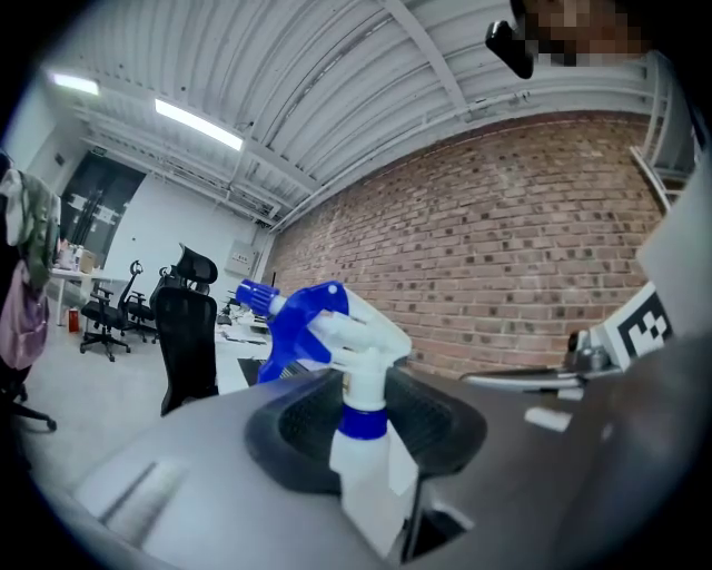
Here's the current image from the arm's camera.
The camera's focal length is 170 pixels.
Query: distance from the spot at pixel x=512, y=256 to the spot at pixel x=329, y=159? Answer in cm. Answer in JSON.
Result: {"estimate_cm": 214.4}
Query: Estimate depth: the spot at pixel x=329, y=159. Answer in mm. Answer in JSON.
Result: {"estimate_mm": 1794}
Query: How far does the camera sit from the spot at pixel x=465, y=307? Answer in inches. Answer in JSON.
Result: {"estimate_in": 25.7}
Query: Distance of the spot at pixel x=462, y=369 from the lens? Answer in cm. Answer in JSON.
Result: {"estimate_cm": 57.9}
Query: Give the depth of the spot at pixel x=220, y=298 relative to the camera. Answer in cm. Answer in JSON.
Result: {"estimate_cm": 243.4}
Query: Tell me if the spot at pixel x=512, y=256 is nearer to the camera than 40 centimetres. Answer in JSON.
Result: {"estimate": false}
